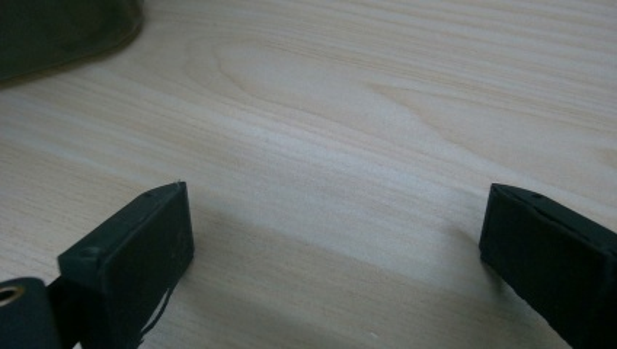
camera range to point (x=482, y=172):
0.111 metres
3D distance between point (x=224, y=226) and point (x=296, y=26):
0.100 metres
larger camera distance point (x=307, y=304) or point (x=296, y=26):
point (x=296, y=26)
